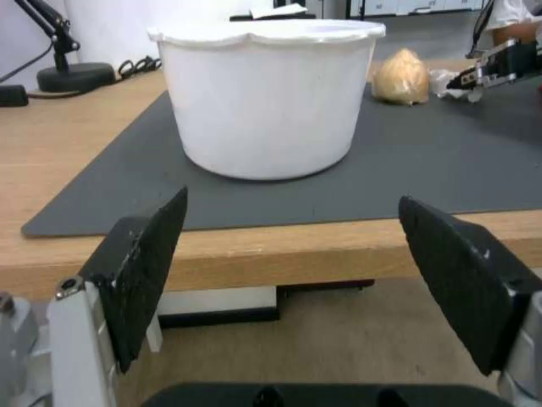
depth order the surface at [263, 118] vs the beige ball at [402, 77] - farther: beige ball at [402, 77]
measured depth of the surface at [230, 344] (millimeters): 1023
real distance the surface at [263, 118] to the beige ball at [402, 77] (millimeters): 288
nearer item, the surface at [97, 70] vs the surface at [162, 99]: surface at [162, 99]
closer to camera (the surface at [207, 56] vs the surface at [467, 376]): surface at [207, 56]
true distance the surface at [162, 99] to the surface at [392, 21] (millimeters): 2974
